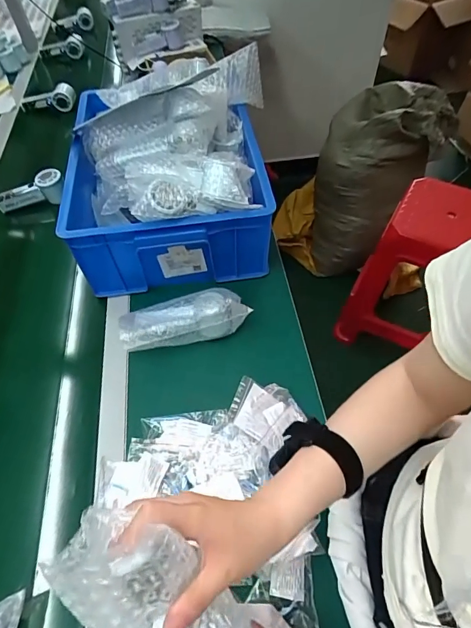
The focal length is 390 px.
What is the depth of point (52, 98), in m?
1.11
